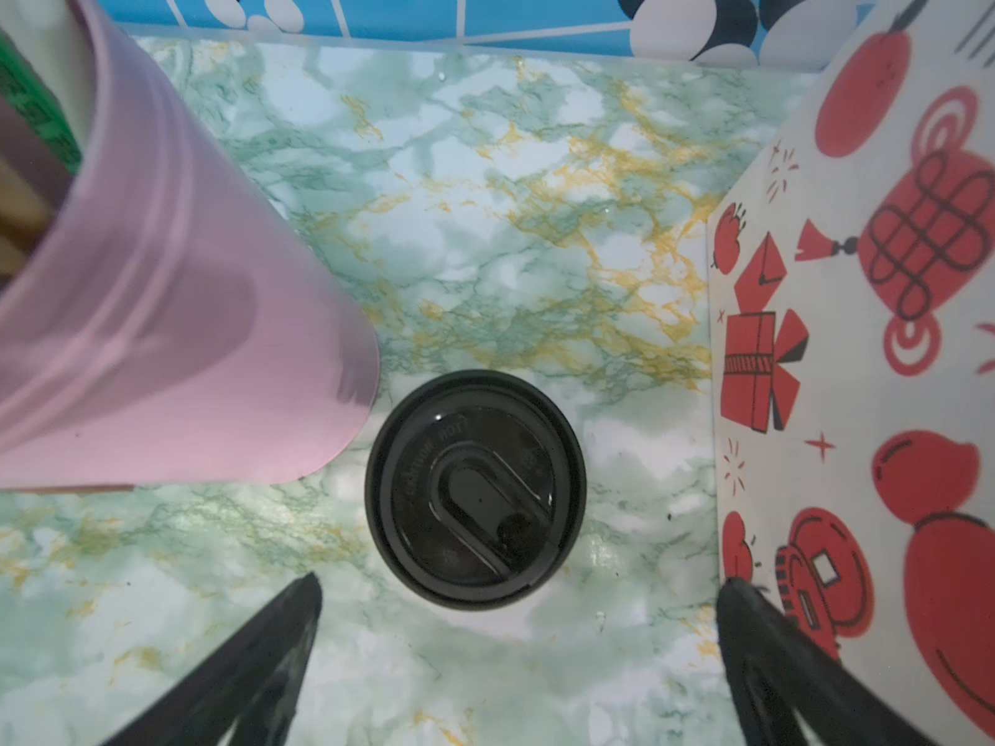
(1) how should u move the fingers to reach the pink tumbler near (143, 311) (side, height, depth)
Report lengths in cm. Number only. Use signs: + is right and down and forward.
Solution: [-7.3, -6.0, 1.5]
